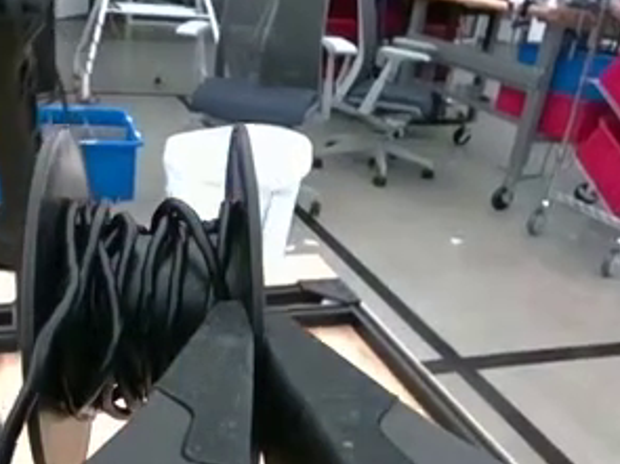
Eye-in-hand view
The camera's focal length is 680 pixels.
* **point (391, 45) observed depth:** 3.7 meters
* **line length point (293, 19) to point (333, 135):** 1.0 meters
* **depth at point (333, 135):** 3.8 meters
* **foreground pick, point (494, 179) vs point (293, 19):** point (293, 19)
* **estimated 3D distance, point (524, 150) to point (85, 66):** 2.7 meters
